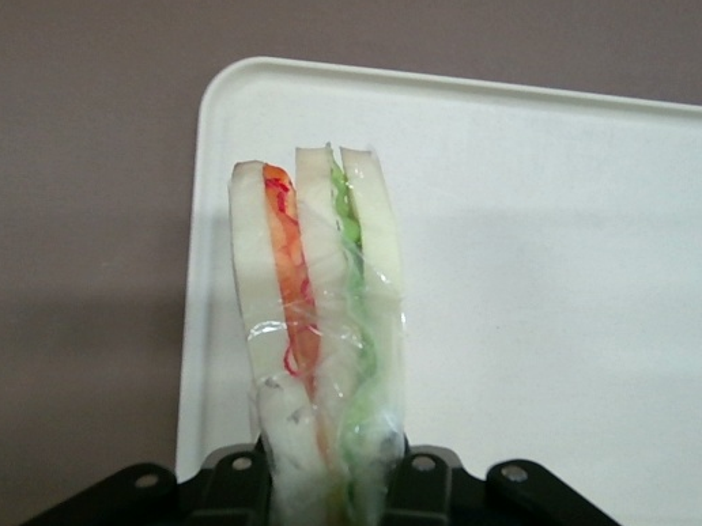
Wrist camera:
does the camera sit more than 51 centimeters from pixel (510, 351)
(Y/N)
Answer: N
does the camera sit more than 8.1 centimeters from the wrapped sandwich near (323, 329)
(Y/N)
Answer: Y
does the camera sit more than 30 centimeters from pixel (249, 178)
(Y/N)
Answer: N
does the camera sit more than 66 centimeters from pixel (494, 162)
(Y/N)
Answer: N
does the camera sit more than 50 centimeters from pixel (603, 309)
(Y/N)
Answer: N
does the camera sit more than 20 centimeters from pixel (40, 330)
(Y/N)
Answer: Y
